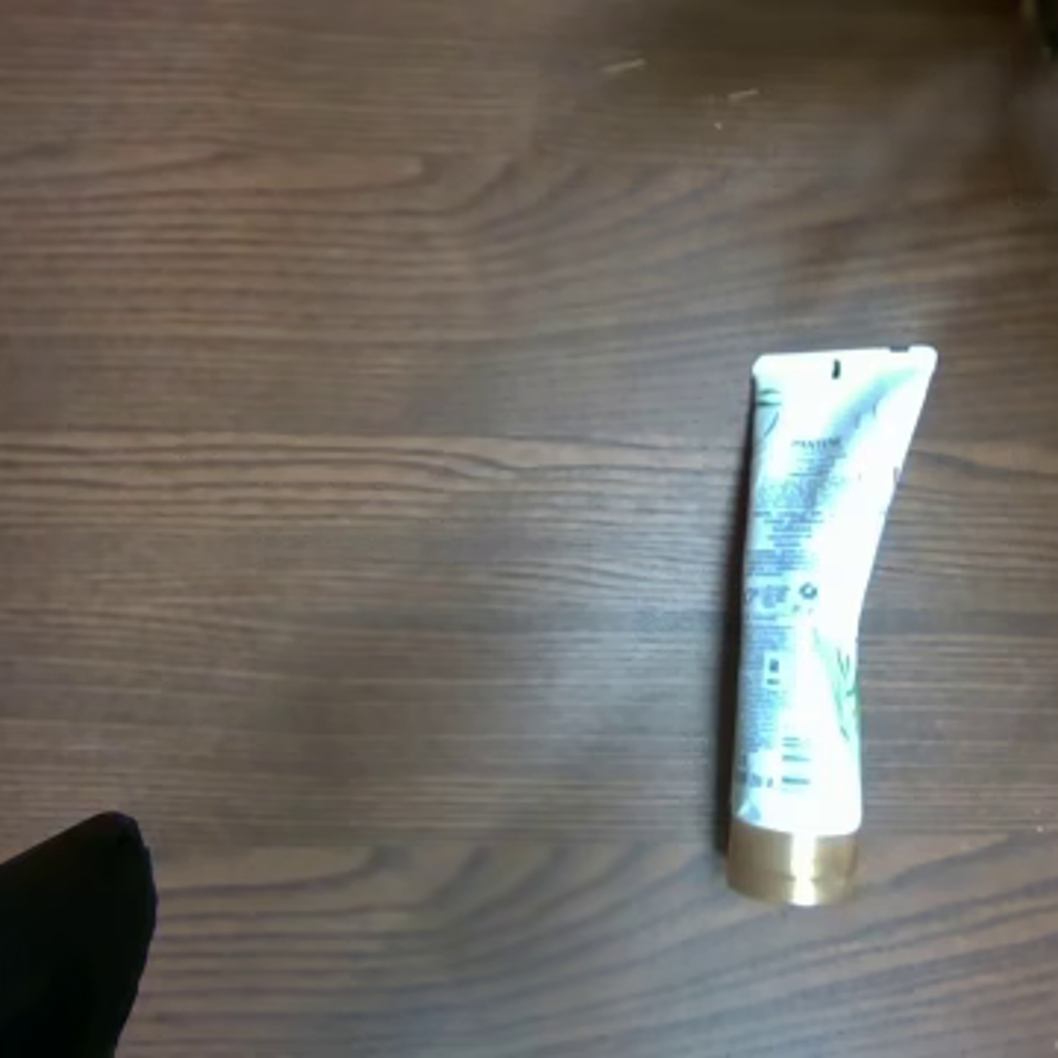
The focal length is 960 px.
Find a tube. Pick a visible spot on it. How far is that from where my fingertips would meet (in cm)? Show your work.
Where the fingertips would meet: at (625, 869), depth ≈ 9.5 cm
Tube: at (839, 398), depth ≈ 37.3 cm
Ahead = object depth − fingertip depth = 37.3 − 9.5 = 27.8 cm
Right of the fingertips ≈ 8.0 cm
Down from the fingertips ≈ -8.6 cm
Total distance = √(ahead² + right² + down²) = √(27.8² + 8.0² + (-8.6)²) = 30.2 cm
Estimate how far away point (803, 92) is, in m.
0.43
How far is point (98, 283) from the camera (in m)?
0.39
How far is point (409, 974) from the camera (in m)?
0.37
